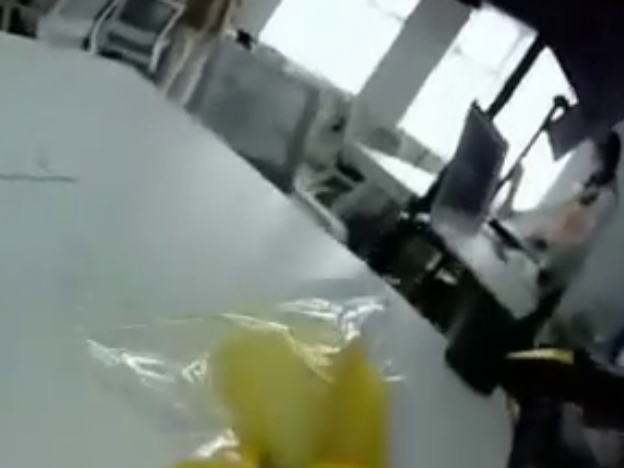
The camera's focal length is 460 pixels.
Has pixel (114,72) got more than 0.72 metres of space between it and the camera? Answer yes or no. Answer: yes
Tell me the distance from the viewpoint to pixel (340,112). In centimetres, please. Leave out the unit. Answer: 386.0
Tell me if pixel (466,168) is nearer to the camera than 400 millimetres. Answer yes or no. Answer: no
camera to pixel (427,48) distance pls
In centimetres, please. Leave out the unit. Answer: 407.1
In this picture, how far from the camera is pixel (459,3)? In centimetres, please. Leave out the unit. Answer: 388.6
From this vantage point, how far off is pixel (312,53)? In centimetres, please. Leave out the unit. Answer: 453.1
